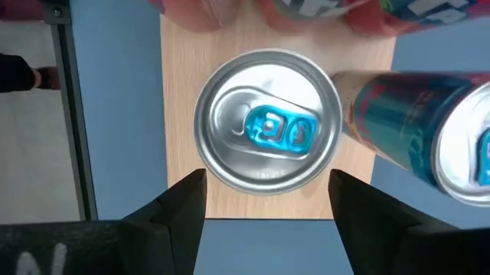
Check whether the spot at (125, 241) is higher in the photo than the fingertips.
No.

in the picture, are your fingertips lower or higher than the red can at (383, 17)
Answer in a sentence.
In the picture, the fingertips appear lower than the red can at (383, 17).

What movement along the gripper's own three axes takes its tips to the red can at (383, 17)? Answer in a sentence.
Move 0.074 meters to the right, 0.072 meters up and 0.075 meters forward.

